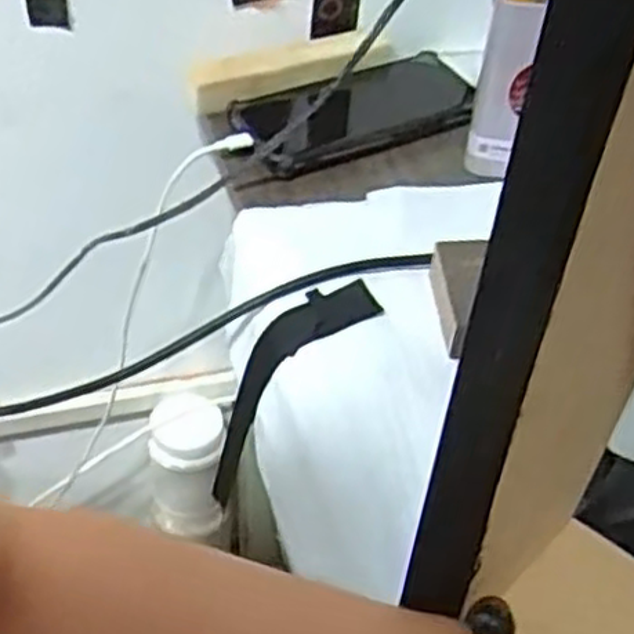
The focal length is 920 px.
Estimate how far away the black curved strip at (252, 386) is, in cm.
53.2
